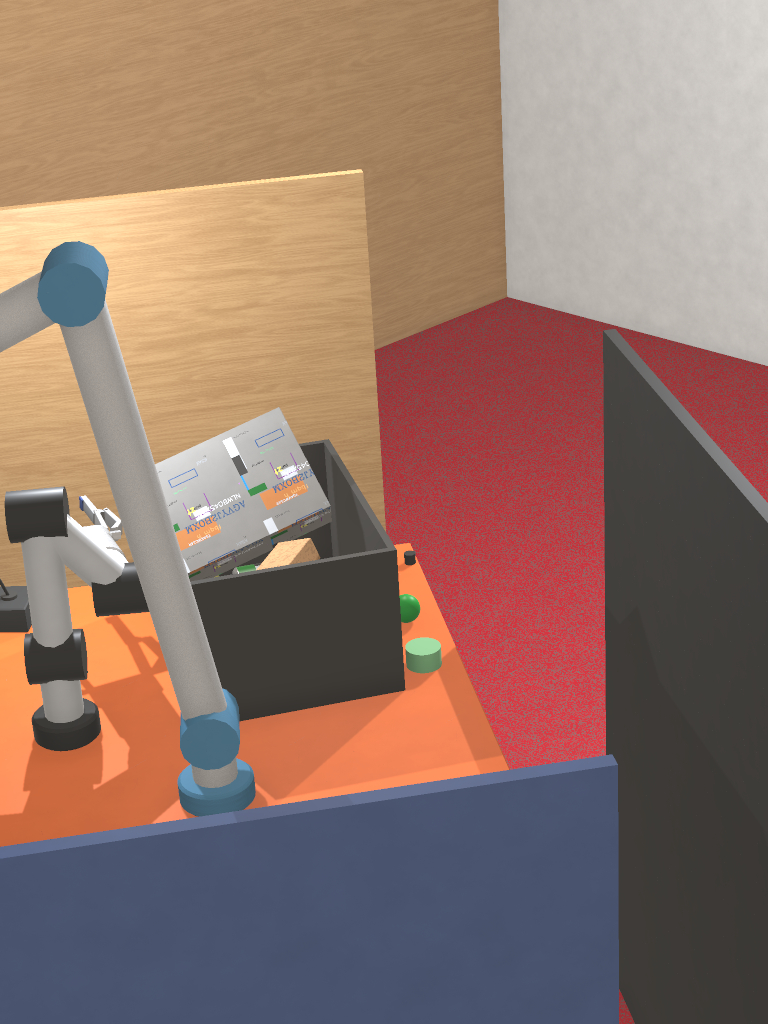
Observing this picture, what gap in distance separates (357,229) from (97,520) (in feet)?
2.45

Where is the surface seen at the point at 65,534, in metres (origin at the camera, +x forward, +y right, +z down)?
(2.428, -0.413, 0.029)

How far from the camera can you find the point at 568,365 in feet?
20.35

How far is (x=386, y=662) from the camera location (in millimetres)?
2579

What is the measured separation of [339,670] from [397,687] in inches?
3.59

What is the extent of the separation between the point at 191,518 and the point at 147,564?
17.32 inches

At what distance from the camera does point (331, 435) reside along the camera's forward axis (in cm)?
325.9

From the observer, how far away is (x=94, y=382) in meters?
2.11

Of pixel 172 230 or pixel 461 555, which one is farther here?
pixel 461 555

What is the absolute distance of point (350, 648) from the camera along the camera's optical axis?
2555 mm

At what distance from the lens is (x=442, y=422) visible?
5829 mm

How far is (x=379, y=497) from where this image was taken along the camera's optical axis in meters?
3.33

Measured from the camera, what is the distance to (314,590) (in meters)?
2.50

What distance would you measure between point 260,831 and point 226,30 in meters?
4.17

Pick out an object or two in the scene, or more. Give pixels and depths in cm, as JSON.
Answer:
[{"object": "box", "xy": [241, 495], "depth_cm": 266.0}]

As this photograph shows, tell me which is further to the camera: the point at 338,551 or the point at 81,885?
the point at 338,551

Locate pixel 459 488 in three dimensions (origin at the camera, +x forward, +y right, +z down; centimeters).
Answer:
(538.5, 21.7, -6.8)

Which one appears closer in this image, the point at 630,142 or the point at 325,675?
the point at 325,675
